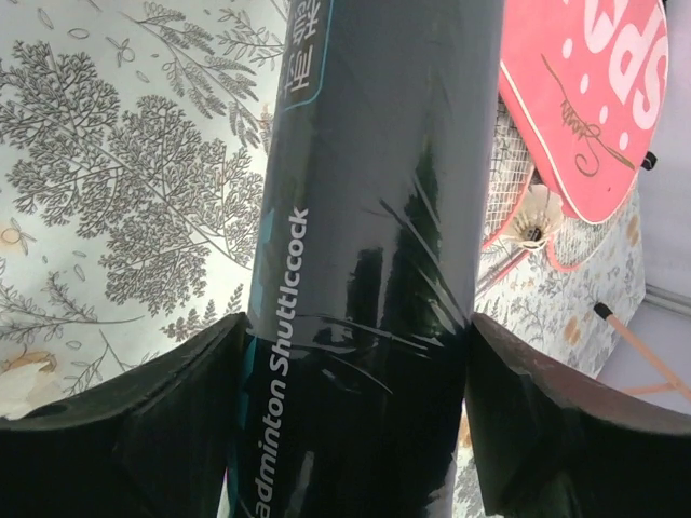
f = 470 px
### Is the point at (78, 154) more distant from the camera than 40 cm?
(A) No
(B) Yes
A

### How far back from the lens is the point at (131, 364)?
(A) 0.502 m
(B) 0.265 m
B

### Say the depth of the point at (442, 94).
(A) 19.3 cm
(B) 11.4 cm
B

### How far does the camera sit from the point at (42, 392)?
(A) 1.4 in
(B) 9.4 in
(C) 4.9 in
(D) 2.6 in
B

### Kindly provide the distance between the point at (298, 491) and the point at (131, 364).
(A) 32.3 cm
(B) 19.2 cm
B

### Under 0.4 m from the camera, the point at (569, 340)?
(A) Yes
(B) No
B

